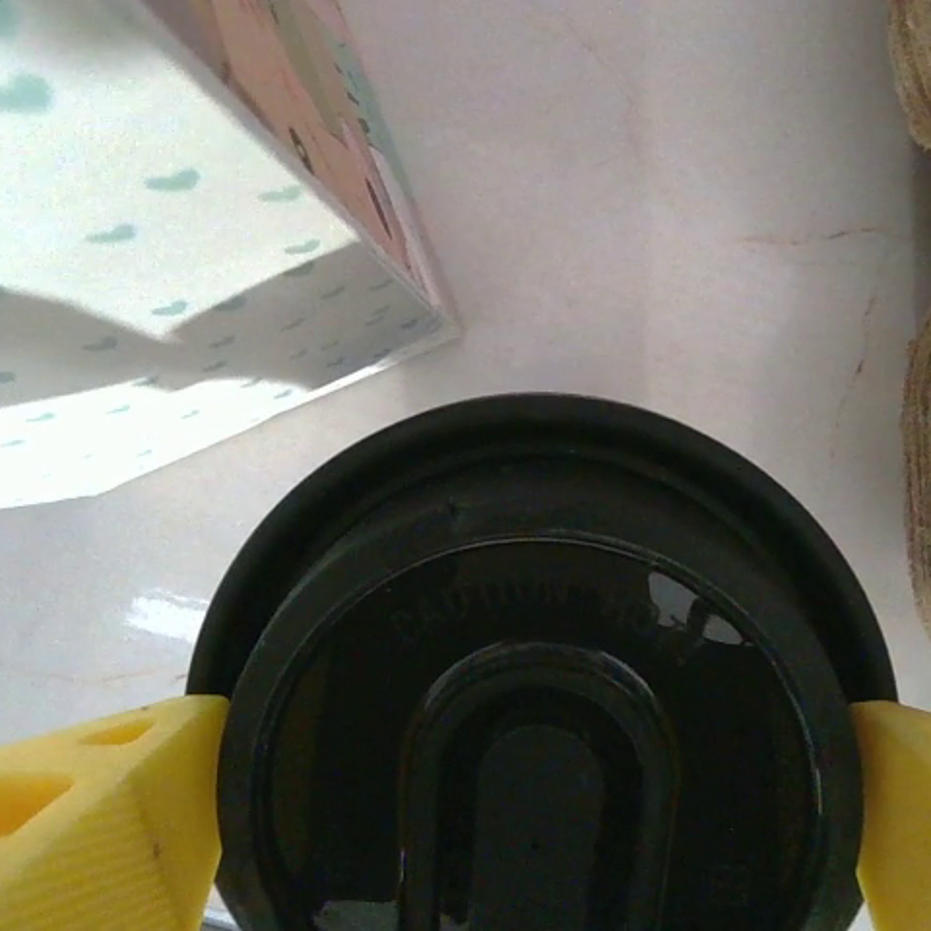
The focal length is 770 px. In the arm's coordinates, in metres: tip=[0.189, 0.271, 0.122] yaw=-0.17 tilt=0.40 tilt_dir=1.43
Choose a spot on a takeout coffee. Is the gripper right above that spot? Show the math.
Takeout coffee: at (536, 582)
Spot straight below the gripper: (538, 738)
Offset right in the image ≈ 0.000 m
Offset up in the image ≈ 0.021 m
Image right, in the arm's axes = (cos(yaw), sin(yaw)) = (cos(-0.17), sin(-0.17)) = (0.986, -0.169)
Image up, in the arm's axes = (-sin(yaw), cos(yaw)) = (0.169, 0.986)
Move = offset right * image right + offset up * image up = 0.000 * (0.986, -0.169) + 0.021 * (0.169, 0.986) = (0.004, 0.021) m
New position = tip + move = (0.189, 0.271) + (0.004, 0.021) = (0.193, 0.292) m
Length of the move = sqrt(0.004^2 + 0.021^2) = 0.021 m
Lined up (within 0.02 m)? 0.021 >= 0.02, so no
